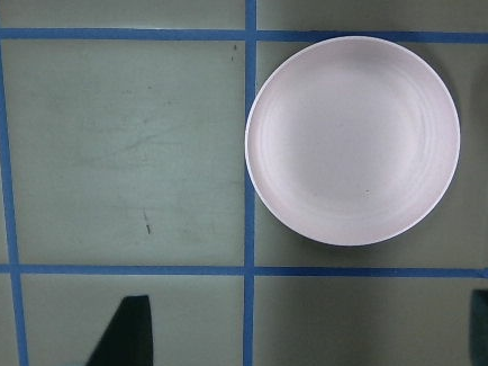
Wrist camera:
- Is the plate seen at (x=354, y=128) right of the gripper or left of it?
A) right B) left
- A
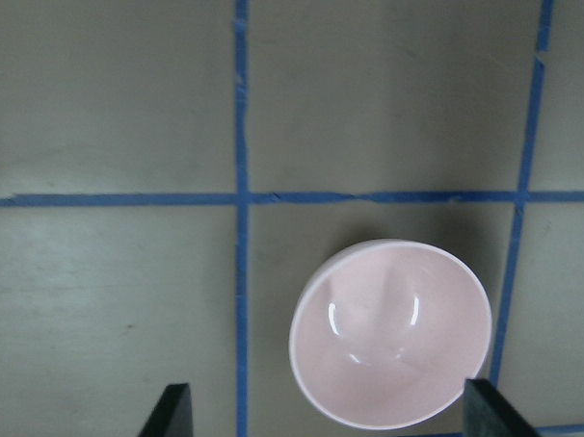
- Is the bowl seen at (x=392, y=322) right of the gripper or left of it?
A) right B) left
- A
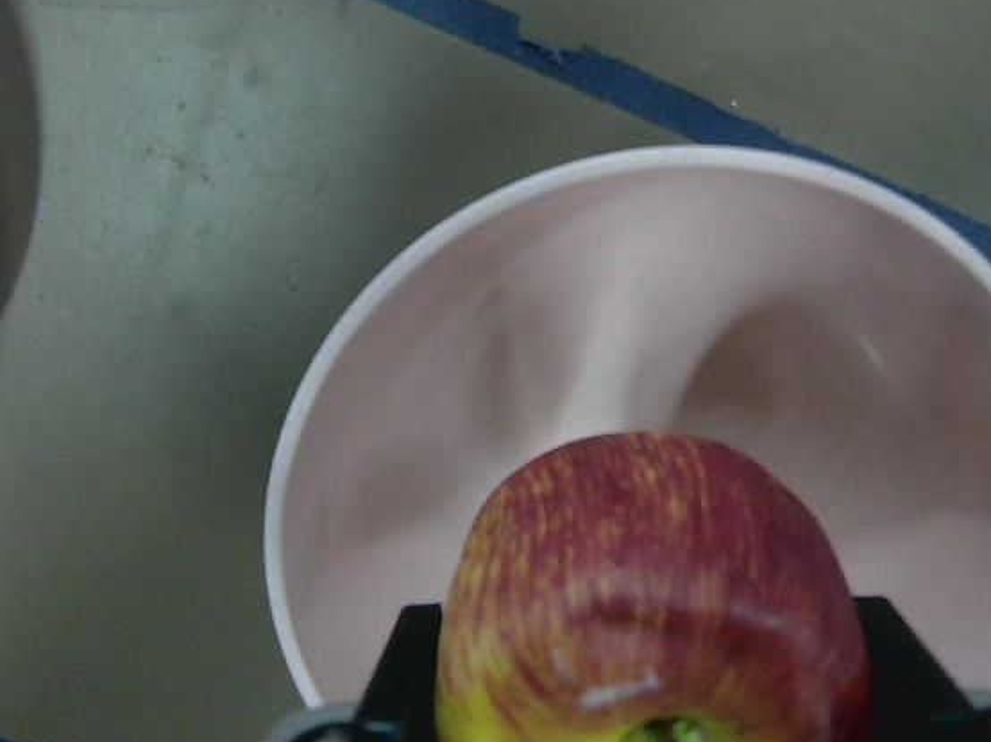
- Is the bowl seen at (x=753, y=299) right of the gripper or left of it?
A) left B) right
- B
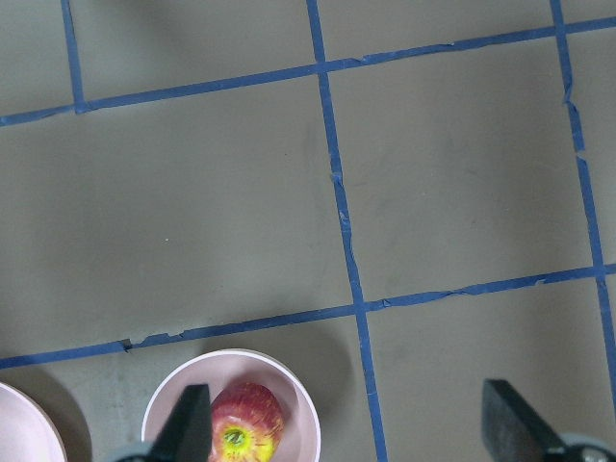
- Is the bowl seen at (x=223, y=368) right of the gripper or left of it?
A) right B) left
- B
